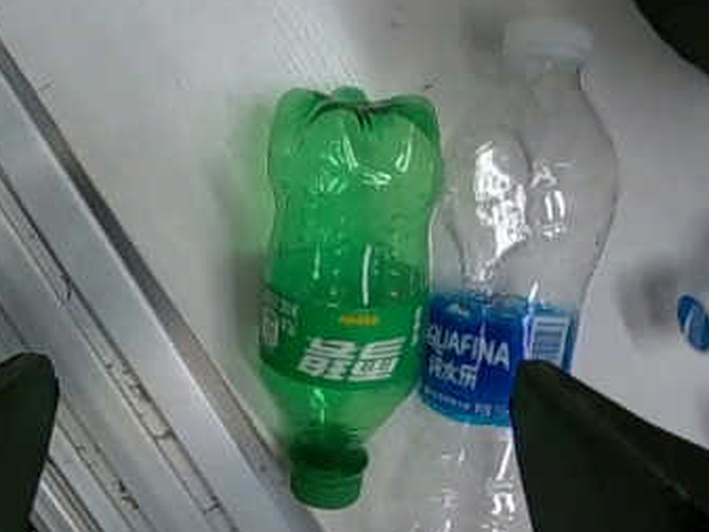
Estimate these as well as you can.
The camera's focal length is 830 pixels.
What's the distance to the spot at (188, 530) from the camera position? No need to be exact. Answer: Approximately 346mm
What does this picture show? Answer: It shows a green plastic bottle and a clear blue-labelled plastic bottle lying on a light surface next to a metal rail, seen from a gripper's camera.
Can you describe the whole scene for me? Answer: Two plastic drink bottles, one green and one clear with a blue label, lie side by side on a pale surface. A grooved silver metal rail runs diagonally along the left, and dark gripper fingers reach in from the lower edges. A small blue and white item is partly visible at the right edge.
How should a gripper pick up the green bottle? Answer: Grip it gently around the middle, as the thin plastic can crush easily.
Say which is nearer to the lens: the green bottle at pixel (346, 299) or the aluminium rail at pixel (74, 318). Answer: The green bottle
